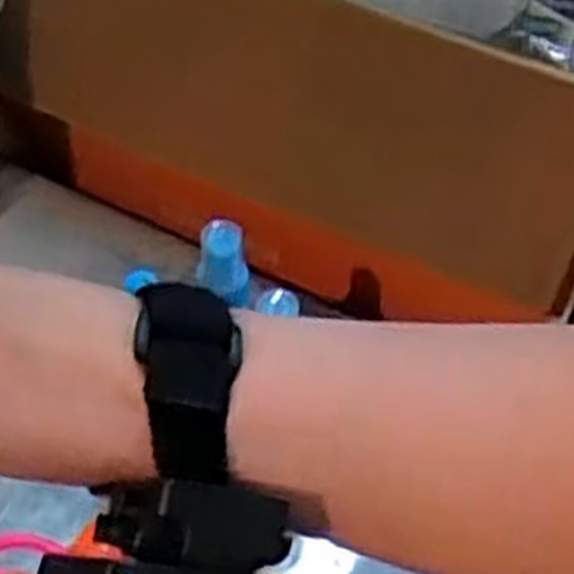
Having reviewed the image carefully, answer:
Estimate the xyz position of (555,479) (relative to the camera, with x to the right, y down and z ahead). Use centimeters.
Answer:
(7.0, 5.0, 30.0)

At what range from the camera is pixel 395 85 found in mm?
523

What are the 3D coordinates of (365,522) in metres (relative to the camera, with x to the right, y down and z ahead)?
(0.021, 0.061, 0.304)

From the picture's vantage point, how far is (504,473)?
299mm

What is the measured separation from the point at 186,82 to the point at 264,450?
12.54 inches

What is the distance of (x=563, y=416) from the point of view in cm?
29.8

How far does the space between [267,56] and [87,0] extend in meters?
0.099

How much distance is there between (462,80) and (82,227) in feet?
0.823

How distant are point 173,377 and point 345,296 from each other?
39.0 cm

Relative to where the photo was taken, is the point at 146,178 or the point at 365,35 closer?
the point at 365,35

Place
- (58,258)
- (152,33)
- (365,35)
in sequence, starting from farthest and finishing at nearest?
1. (58,258)
2. (152,33)
3. (365,35)

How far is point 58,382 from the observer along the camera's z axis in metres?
0.284

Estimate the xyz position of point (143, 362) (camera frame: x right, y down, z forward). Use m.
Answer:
(-0.036, 0.019, 0.288)

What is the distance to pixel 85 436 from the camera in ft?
0.938

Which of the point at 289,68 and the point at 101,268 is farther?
the point at 101,268

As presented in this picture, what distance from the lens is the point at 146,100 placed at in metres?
0.591

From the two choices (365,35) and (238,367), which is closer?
(238,367)

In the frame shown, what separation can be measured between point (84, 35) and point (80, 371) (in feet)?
1.089

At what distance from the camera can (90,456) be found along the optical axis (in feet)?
0.943

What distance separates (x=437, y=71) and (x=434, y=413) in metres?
0.253

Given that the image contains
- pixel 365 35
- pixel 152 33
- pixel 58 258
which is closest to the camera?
pixel 365 35

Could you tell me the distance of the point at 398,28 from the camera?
49.6 centimetres

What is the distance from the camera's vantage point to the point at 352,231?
602 millimetres
